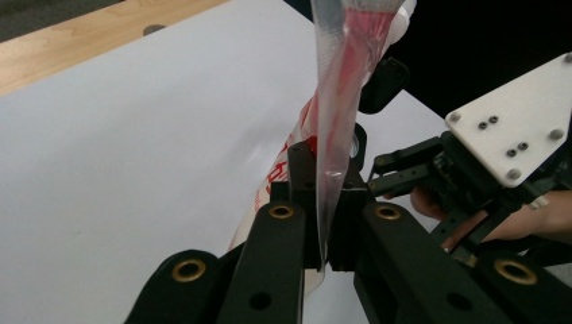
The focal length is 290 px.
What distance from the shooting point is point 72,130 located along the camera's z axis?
0.297 metres

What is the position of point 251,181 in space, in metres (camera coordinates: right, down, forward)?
(-0.038, 0.023, 0.340)

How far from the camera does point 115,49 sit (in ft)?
1.219

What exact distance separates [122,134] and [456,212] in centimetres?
32.3

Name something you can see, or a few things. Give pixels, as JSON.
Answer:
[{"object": "plastic film", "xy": [341, 87]}]

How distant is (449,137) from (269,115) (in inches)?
9.78

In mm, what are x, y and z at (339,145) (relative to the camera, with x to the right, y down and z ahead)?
(16, -5, 85)

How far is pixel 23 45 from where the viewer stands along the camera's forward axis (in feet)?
1.167

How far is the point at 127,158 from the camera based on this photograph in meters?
0.301

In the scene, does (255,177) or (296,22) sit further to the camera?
(296,22)

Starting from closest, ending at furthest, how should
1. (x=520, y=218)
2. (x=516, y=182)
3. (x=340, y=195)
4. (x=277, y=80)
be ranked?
(x=340, y=195), (x=516, y=182), (x=520, y=218), (x=277, y=80)

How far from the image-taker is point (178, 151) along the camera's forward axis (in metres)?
0.327

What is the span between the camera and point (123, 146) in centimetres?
30.7

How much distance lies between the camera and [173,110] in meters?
0.353

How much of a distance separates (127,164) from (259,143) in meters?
0.152

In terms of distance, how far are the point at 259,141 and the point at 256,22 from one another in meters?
0.253

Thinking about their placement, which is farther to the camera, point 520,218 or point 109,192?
point 109,192

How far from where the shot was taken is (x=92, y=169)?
0.284m
